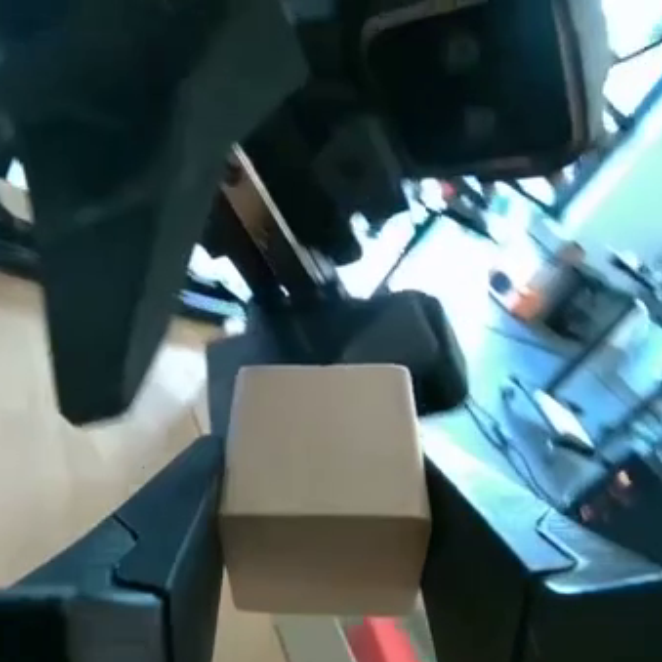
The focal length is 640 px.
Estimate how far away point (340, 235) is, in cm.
15.7
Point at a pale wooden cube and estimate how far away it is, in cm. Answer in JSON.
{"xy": [323, 498], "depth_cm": 8.9}
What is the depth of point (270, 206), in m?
0.16
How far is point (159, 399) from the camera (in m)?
0.55
